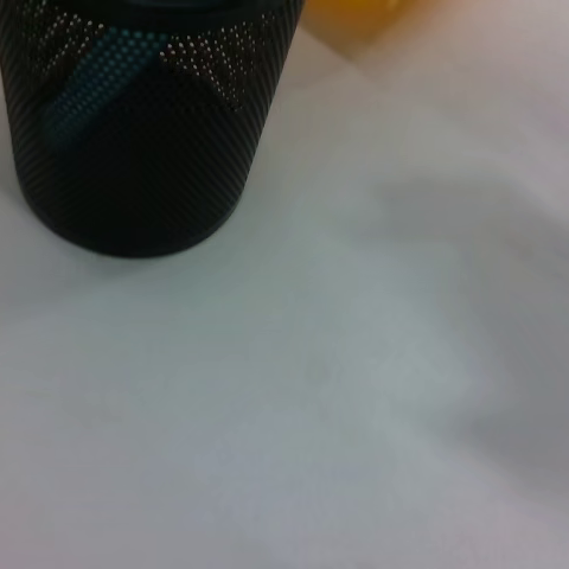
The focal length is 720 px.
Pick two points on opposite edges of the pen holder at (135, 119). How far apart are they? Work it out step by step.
Actual span ≈ 7.4 cm
Edge pixels: (10, 129), (262, 129)
Span in pixels = 262 − 10 = 252 px
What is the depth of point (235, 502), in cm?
20.4
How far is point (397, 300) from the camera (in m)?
0.240
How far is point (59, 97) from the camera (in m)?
0.181
